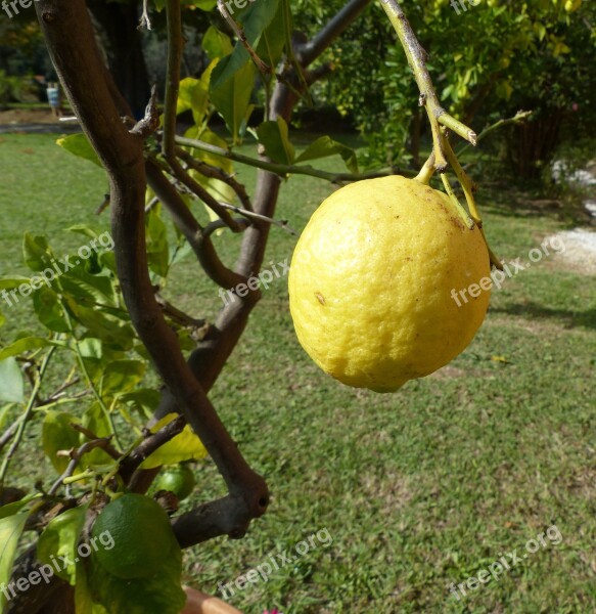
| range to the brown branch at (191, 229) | 557 millimetres |
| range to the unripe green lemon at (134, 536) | 445 millimetres |
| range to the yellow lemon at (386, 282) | 358 millimetres |
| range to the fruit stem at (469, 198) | 337 millimetres |
